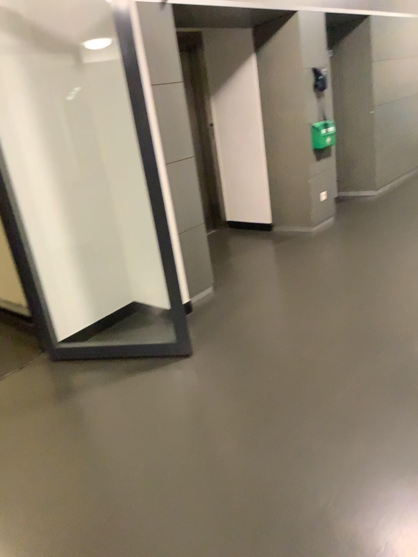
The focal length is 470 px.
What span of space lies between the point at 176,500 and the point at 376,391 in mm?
1084

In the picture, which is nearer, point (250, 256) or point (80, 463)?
point (80, 463)

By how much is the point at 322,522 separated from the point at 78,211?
2391mm

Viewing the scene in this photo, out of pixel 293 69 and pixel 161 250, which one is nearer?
pixel 161 250

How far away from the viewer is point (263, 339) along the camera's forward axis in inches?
114

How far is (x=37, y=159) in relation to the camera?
2875 millimetres

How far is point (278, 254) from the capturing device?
4352 mm

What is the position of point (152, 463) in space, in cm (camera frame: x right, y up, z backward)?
(-24, -84, -204)

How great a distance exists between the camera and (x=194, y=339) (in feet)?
9.97

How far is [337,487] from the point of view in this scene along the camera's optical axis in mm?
1762

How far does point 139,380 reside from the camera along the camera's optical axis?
106 inches

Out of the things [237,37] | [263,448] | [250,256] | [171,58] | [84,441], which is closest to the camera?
[263,448]

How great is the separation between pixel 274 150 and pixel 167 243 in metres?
2.56

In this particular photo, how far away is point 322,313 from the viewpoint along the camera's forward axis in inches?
122

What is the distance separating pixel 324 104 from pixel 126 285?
107 inches

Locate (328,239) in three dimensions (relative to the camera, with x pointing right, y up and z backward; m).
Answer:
(1.17, 0.32, -4.52)

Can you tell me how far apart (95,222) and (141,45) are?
4.03 feet

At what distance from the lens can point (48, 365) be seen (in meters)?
3.02

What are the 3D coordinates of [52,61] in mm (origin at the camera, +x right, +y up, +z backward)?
(-971, 1319, -2902)

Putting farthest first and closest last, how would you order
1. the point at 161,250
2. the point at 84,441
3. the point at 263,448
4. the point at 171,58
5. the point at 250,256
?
the point at 250,256 → the point at 171,58 → the point at 161,250 → the point at 84,441 → the point at 263,448

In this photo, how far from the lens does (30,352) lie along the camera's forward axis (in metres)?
3.24

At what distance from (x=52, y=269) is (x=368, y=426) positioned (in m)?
2.11

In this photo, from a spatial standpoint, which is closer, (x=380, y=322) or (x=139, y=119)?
(x=139, y=119)
